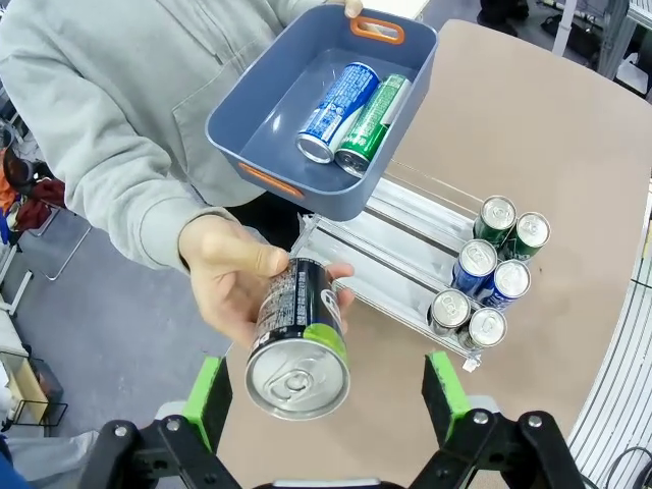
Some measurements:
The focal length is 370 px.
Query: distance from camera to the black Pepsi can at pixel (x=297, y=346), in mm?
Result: 183 millimetres
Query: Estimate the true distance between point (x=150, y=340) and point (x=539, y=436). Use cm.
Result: 188 centimetres
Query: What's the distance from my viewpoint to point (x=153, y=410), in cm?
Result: 152 centimetres
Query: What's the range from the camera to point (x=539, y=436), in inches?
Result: 3 inches
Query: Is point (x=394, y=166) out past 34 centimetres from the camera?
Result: yes
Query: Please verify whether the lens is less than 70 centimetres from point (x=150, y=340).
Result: no
